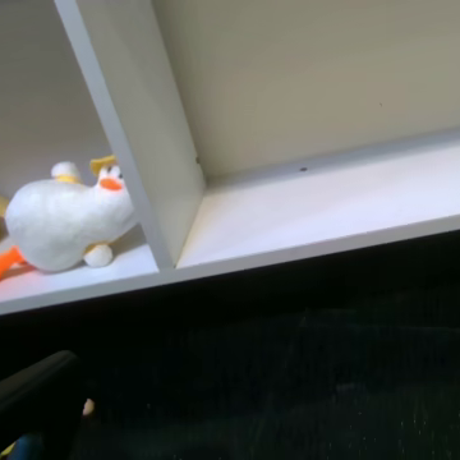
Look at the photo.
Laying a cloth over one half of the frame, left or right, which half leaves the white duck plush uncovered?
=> right
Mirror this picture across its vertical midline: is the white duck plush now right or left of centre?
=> right
